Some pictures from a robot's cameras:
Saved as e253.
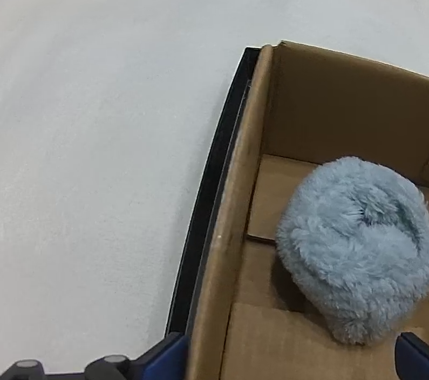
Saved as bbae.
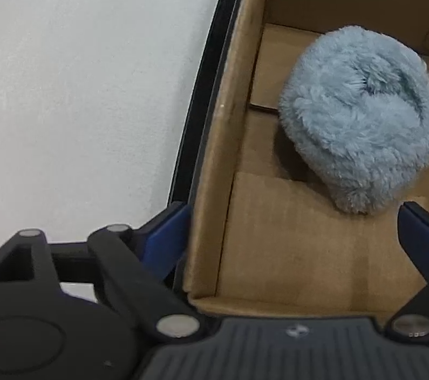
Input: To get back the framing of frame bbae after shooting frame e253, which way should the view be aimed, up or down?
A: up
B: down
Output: B
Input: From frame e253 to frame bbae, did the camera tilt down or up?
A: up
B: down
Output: B
